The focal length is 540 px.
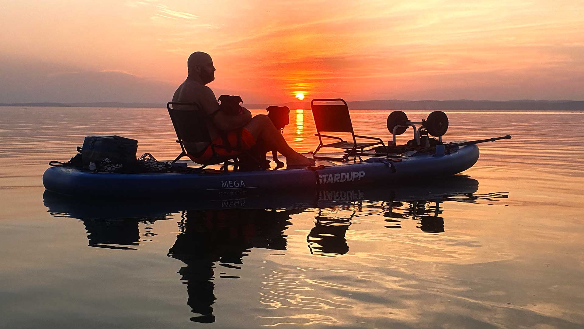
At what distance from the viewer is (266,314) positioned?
3.67 metres

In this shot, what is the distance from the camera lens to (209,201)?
8281mm

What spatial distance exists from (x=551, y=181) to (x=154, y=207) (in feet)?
24.4

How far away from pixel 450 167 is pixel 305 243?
20.5ft

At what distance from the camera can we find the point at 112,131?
2883 centimetres

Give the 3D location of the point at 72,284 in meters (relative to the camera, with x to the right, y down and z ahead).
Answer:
(-1.77, 0.96, 4.36)

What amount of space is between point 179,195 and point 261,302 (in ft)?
14.8

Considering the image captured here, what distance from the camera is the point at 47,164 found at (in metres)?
12.7

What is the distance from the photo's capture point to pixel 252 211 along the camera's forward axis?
7473 millimetres

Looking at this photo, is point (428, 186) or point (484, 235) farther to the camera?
point (428, 186)

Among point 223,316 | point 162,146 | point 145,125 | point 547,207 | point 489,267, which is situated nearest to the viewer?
point 223,316

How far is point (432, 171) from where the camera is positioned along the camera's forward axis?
10.6 meters

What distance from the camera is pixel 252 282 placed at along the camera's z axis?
4.35m

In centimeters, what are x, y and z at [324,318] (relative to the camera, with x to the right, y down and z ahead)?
(22, 102, 359)

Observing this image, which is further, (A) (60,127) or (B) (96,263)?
(A) (60,127)

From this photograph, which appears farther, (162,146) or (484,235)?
(162,146)

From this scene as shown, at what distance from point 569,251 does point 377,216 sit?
7.99 feet

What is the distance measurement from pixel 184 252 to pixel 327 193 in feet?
13.8

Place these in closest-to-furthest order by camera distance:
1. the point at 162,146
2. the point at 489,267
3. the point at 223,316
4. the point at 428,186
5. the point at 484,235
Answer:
the point at 223,316, the point at 489,267, the point at 484,235, the point at 428,186, the point at 162,146

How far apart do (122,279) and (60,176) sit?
4.59 metres

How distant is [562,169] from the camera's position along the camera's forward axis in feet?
39.9

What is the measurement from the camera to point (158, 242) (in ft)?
18.8

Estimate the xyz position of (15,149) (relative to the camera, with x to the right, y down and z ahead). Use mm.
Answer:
(-8395, -447, 16469)
